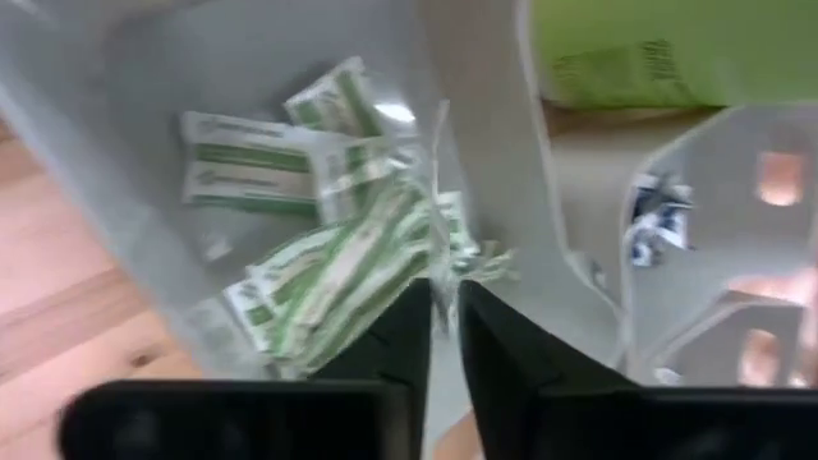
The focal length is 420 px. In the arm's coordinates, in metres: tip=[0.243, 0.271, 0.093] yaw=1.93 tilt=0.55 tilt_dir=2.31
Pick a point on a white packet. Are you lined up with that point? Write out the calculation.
White packet: at (334, 106)
Going straight down, the gripper lands at: (366, 264)
Gap right in the image ≈ -0.007 m
Gap up in the image ≈ 0.059 m
Image right, in the arm's axes = (cos(yaw), sin(yaw)) = (cos(1.93), sin(1.93)) = (-0.352, 0.936)
Image up, in the arm's axes = (-sin(yaw), cos(yaw)) = (-0.936, -0.352)
Move = gap right · image right + gap up · image up = -0.007 · (-0.352, 0.936) + 0.059 · (-0.936, -0.352) = (-0.053, -0.027) m
New position = tip + move = (0.243, 0.271) + (-0.053, -0.027) = (0.190, 0.244) m
Length of the move = √((-0.053)² + (-0.027)²) = 0.059 m
Lined up (within 0.02 m)? 0.059 ≥ 0.02, so no
